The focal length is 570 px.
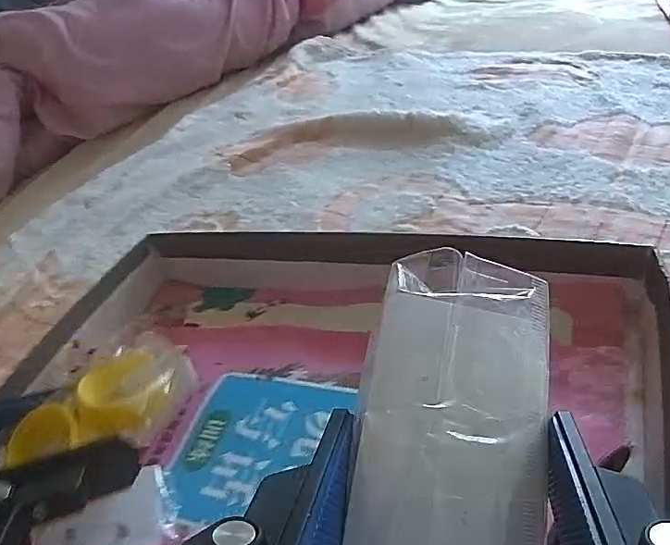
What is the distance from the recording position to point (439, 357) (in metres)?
0.121

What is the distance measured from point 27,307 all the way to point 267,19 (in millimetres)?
562

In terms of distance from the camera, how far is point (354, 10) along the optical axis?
35.94 inches

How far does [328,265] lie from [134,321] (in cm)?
13.2

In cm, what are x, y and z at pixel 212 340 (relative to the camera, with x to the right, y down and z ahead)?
(-6.8, 3.6, 30.8)

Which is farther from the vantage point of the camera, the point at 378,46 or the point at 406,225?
the point at 378,46

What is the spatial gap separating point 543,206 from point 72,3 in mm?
689

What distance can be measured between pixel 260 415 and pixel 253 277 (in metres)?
0.108

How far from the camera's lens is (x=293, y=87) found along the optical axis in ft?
2.224

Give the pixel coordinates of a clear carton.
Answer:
(457, 419)

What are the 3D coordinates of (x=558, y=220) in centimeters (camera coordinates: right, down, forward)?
(13.6, -3.3, 32.9)

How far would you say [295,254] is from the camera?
0.320 meters

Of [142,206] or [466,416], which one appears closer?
[466,416]

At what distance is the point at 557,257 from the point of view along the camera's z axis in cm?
25.5

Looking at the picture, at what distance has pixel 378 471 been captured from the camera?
0.108m

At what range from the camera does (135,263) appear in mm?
347

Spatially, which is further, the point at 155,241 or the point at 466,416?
the point at 155,241

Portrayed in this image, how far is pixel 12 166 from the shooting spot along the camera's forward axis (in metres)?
0.662
